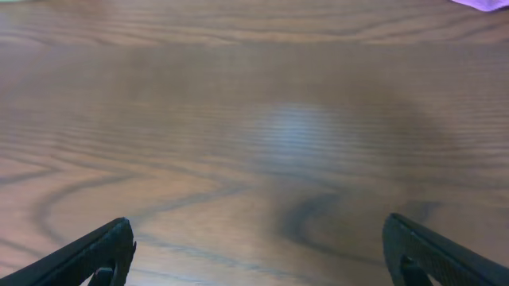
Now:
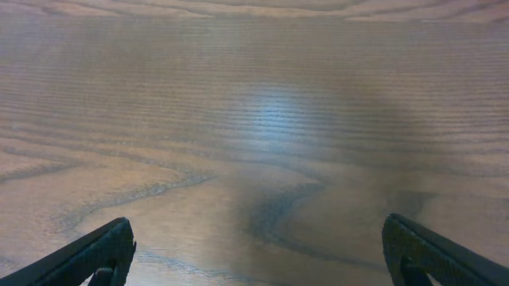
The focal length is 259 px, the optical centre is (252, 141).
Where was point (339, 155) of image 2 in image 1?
[355, 168]
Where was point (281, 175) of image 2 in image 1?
[304, 186]
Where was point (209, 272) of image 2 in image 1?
[245, 266]
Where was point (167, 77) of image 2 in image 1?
[203, 99]
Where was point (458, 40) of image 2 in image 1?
[467, 60]
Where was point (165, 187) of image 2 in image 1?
[206, 195]
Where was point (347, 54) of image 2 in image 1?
[362, 76]
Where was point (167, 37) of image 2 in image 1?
[202, 63]
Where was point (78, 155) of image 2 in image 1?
[133, 167]
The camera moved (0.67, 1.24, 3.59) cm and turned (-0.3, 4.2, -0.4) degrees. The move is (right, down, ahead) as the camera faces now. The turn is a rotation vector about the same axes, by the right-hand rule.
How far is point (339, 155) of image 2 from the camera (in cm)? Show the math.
In image 1: (355, 168)
Lens distortion: small
With the camera's turn undone = (355, 168) rotated by (0.3, -4.2, 0.4) degrees = (333, 167)
Shift in y = 167 − 155 = 12 px
Pixels from centre = 167 − 141 = 26 px
Depth = (focal length × move down − pixels from centre × move ahead) ÷ shift = (259 × 1.24 − 26 × 3.59) ÷ 12 = (321.16 − 93.34) ÷ 12 = 227.82 ÷ 12 = 19.0 cm
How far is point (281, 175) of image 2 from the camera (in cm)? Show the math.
In image 1: (304, 186)
Lens distortion: small
With the camera's turn undone = (304, 186) rotated by (0.3, -4.2, 0.4) degrees = (284, 184)
Shift in y = 184 − 175 = 9 px, too small to triangulate
Depth ≈ 19.1 cm
